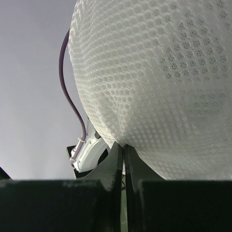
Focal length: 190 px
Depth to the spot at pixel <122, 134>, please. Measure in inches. around 5.1 inches
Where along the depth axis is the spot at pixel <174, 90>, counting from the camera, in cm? around 10.8 centimetres
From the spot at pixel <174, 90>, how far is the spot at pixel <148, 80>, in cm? around 1.7 centimetres
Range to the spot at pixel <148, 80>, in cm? around 11.0 centimetres
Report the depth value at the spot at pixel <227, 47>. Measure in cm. around 9.3 centimetres
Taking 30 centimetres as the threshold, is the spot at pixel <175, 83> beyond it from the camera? no
